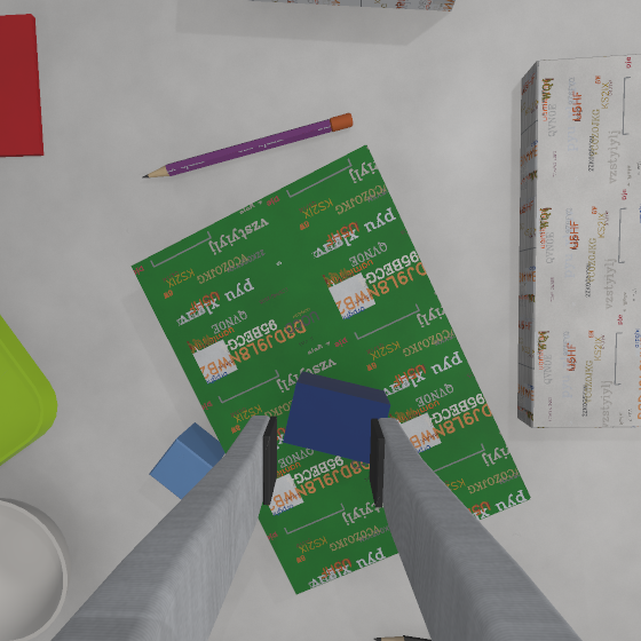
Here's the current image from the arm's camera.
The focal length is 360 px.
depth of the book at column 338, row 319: 21.9 cm
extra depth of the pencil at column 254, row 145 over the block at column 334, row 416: 4.3 cm
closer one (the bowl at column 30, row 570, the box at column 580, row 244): the box
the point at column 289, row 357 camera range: 22.3 cm
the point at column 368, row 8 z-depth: 23.5 cm
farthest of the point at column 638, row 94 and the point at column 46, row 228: the point at column 46, row 228
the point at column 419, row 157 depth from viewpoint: 24.1 cm
